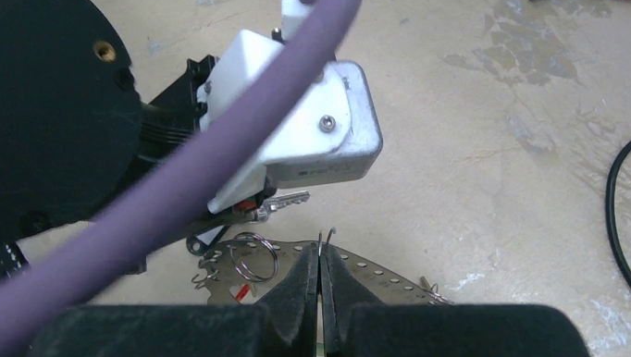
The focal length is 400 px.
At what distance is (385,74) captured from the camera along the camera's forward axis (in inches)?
13.75

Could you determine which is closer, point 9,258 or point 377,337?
point 377,337

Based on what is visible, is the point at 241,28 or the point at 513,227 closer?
the point at 513,227

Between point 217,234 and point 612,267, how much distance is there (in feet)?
0.943

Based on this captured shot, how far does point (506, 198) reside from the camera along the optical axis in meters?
0.304

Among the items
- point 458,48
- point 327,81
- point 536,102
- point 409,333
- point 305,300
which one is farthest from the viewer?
point 458,48

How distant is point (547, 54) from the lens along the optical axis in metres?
0.350

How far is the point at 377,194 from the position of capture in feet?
1.015

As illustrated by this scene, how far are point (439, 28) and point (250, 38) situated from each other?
27.9 centimetres

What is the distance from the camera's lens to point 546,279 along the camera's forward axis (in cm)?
28.1

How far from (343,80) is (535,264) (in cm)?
23.1

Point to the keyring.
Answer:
(274, 266)

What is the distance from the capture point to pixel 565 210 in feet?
0.979

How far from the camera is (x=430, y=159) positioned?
318 millimetres

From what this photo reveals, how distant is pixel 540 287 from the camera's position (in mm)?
280

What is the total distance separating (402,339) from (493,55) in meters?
0.375

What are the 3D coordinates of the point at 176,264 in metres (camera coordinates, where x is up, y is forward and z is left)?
(-0.063, 0.298, 0.102)

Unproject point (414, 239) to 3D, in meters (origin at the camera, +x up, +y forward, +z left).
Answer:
(-0.045, 0.296, -0.073)
